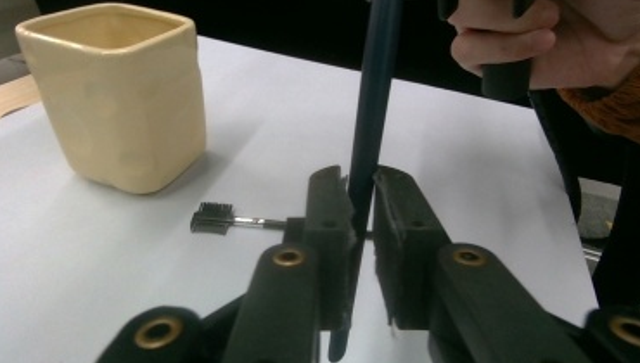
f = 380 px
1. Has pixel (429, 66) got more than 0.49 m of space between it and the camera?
Yes
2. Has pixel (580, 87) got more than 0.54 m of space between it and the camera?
No
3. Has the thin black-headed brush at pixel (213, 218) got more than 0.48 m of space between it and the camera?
No
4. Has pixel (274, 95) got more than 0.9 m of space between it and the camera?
No
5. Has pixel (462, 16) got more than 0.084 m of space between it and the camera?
Yes
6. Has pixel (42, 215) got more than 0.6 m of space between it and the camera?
No
